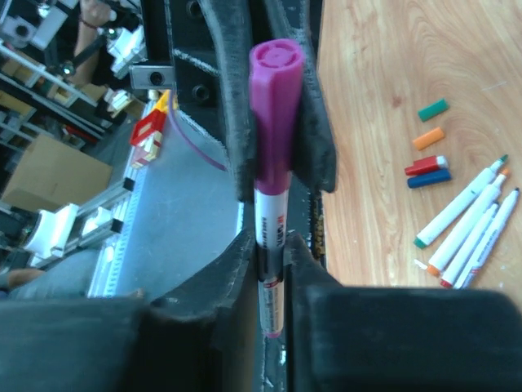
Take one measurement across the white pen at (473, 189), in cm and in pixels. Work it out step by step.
Actual span ≈ 11.2 cm
Endpoints: (417, 246), (507, 157)
Span in the image = √((507 − 417)² + (246 − 157)²) = 127 px
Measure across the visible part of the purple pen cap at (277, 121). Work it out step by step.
Actual span ≈ 4.0 cm
Endpoints: (277, 39), (277, 194)
Span in the image = 194 − 39 = 155 px
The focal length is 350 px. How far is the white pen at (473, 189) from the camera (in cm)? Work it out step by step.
Depth = focal length × actual span / span in the image = 350 × 11.2 / 127 = 30.9 cm
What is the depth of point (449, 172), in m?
0.33
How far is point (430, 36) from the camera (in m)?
0.43
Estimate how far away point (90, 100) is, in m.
4.02
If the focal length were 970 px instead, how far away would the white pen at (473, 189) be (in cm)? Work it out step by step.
Depth = focal length × actual span / span in the image = 970 × 11.2 / 127 = 85.5 cm
